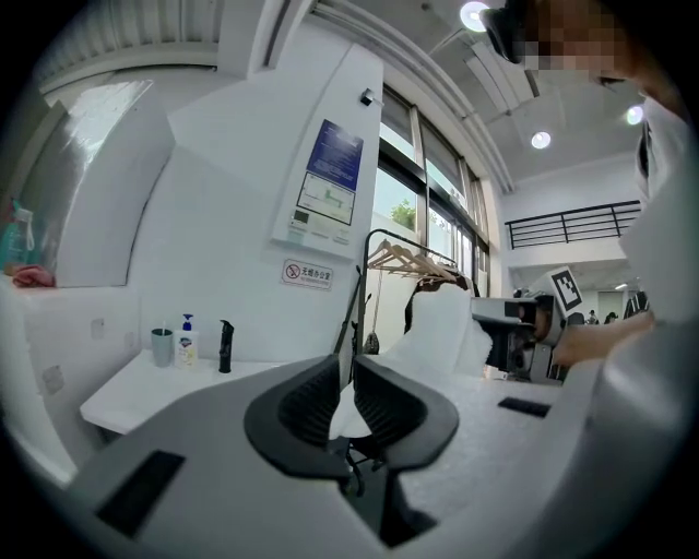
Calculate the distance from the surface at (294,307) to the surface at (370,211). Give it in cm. 70.3 cm.
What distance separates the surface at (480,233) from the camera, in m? 2.819 m.
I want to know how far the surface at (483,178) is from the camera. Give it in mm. 3382 mm.
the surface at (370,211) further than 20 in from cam Yes.
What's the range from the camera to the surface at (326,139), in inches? 32.2 in.
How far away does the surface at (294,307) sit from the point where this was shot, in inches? 29.4 in.
